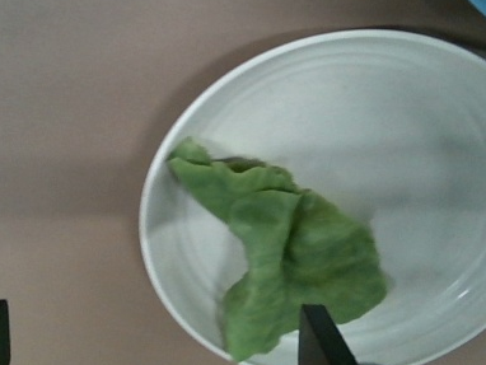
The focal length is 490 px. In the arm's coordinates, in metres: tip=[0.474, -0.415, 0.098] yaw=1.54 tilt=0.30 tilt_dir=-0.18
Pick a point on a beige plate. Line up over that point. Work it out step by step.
Beige plate: at (435, 136)
Going straight down, the gripper lands at: (172, 199)
Offset right in the image ≈ 0.129 m
Offset up in the image ≈ 0.030 m
Image right, in the arm's axes = (cos(yaw), sin(yaw)) = (cos(1.54), sin(1.54)) = (0.031, 1.000)
Image up, in the arm's axes = (-sin(yaw), cos(yaw)) = (-1.000, 0.031)
Move = offset right * image right + offset up * image up = 0.129 * (0.031, 1.000) + 0.030 * (-1.000, 0.031) = (-0.026, 0.130) m
Target = tip + move = (0.474, -0.415) + (-0.026, 0.130) = (0.448, -0.285) m
Distance to move = sqrt((-0.026)^2 + 0.130^2) = 0.133 m
Lined up before the move (within 0.02 m)? 0.133 >= 0.02, so no
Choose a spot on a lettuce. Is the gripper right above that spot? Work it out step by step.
Lettuce: at (291, 249)
Going straight down, the gripper lands at: (172, 199)
Offset right in the image ≈ 0.061 m
Offset up in the image ≈ -0.025 m
Image right, in the arm's axes = (cos(yaw), sin(yaw)) = (cos(1.54), sin(1.54)) = (0.031, 1.000)
Image up, in the arm's axes = (-sin(yaw), cos(yaw)) = (-1.000, 0.031)
Move = offset right * image right + offset up * image up = 0.061 * (0.031, 1.000) + (-0.025) * (-1.000, 0.031) = (0.027, 0.060) m
Target = tip + move = (0.474, -0.415) + (0.027, 0.060) = (0.501, -0.355) m
Distance to move = sqrt(0.027^2 + 0.060^2) = 0.066 m
Lined up (within 0.02 m)? 0.066 >= 0.02, so no
